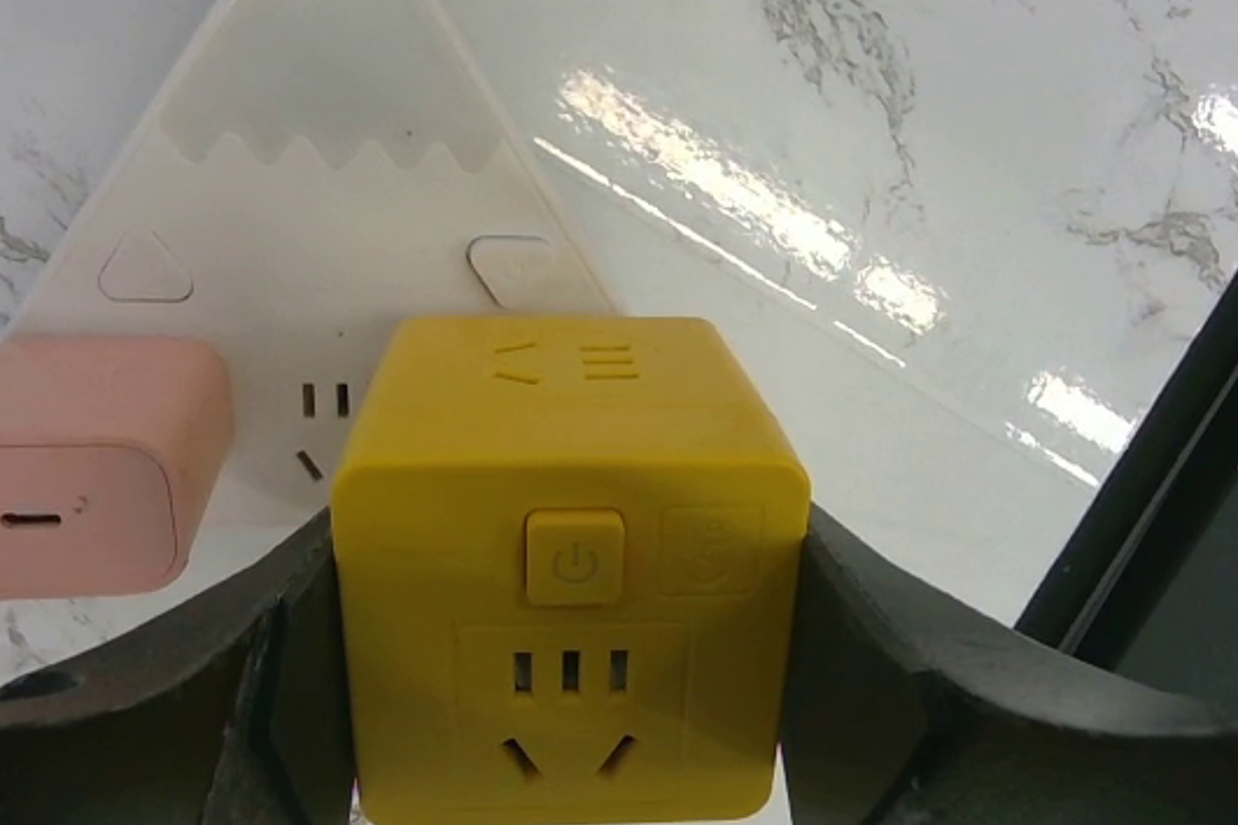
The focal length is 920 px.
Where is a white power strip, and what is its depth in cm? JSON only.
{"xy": [322, 182], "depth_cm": 16.0}
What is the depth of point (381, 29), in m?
0.152
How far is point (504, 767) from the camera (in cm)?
12.1
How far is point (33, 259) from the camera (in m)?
0.193
